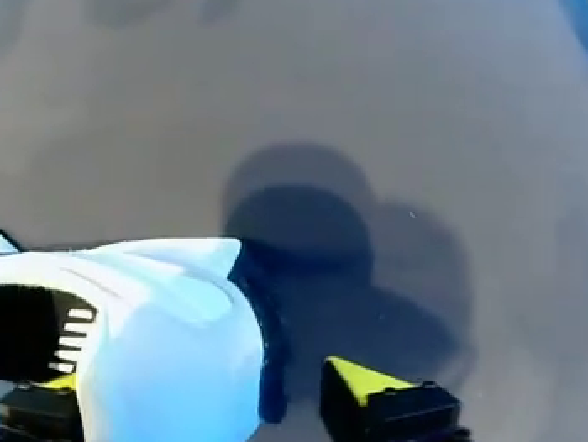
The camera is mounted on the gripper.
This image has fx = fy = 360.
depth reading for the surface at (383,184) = 7in
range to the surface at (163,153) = 7in
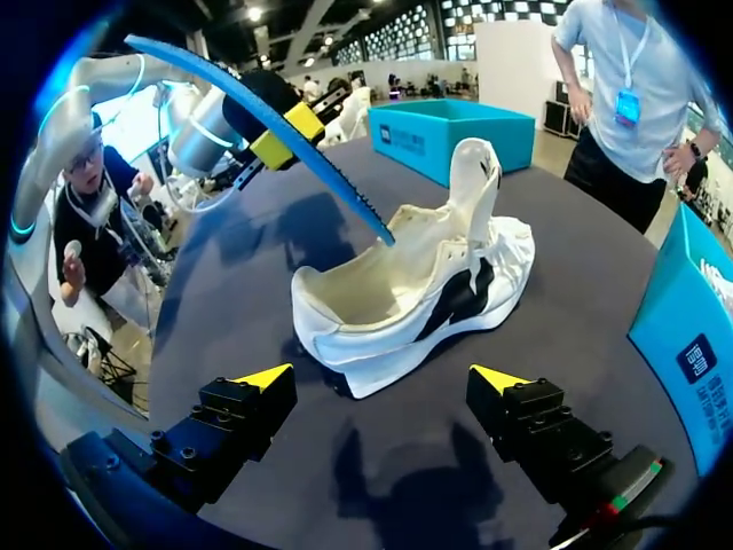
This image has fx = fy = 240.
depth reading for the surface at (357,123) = 70in
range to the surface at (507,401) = 3in
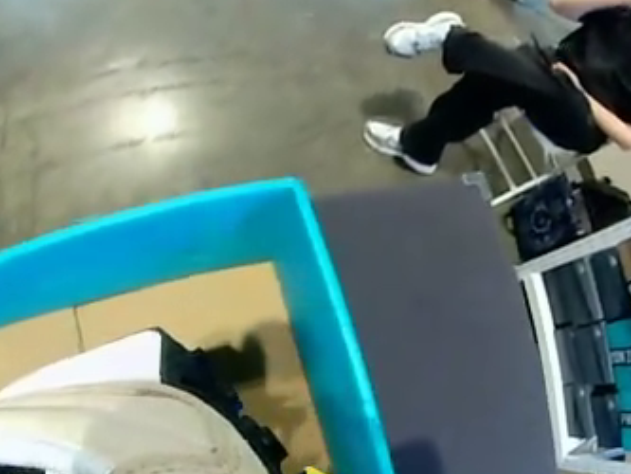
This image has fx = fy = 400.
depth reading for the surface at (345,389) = 11in
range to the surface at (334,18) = 70in
